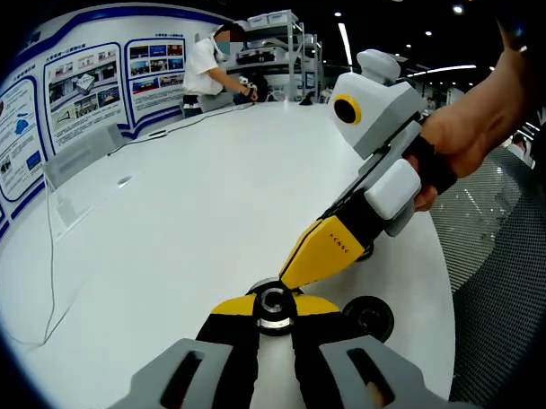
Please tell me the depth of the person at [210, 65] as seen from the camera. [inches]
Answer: 42.3 inches.
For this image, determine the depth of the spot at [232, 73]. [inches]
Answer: 90.2 inches.
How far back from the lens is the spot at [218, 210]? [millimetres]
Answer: 241 millimetres.
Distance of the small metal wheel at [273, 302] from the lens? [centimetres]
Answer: 12.4 centimetres.
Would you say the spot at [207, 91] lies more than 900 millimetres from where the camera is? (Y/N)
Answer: Y.
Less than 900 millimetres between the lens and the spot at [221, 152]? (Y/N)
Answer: Y.
